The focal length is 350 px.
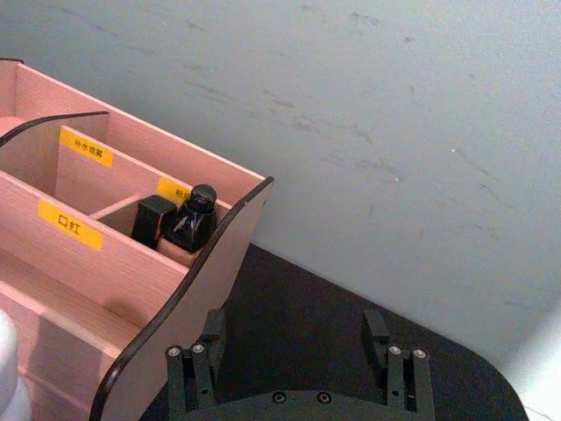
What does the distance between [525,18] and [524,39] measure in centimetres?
1.6

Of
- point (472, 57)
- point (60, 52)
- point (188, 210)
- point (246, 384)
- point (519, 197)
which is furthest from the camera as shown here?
point (60, 52)

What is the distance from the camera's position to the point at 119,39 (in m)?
0.417

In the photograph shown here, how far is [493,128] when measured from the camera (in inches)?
13.37

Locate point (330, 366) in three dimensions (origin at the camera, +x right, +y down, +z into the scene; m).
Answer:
(0.049, 0.145, 0.321)

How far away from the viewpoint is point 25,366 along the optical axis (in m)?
0.182

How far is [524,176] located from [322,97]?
222 mm

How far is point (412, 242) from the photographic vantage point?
1.321 feet

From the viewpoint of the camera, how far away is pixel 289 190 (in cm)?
42.4

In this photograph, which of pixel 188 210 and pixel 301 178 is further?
pixel 301 178

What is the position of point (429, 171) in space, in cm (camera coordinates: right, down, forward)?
(16.3, -4.2, 37.1)

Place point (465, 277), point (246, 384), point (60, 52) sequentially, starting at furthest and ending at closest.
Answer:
point (60, 52), point (465, 277), point (246, 384)

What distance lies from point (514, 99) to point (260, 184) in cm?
25.9

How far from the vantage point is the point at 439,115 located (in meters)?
0.349

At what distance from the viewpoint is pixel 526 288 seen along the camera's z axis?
38.3 cm

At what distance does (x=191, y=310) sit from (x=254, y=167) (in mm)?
235

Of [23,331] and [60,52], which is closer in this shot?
[23,331]

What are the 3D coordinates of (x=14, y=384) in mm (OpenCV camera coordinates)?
(-81, 53, 105)

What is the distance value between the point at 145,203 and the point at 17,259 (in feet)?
0.356

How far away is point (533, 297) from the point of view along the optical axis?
38.5 cm

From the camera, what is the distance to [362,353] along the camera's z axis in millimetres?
349

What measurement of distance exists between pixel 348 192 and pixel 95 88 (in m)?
0.355

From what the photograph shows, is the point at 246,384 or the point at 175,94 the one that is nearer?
the point at 246,384
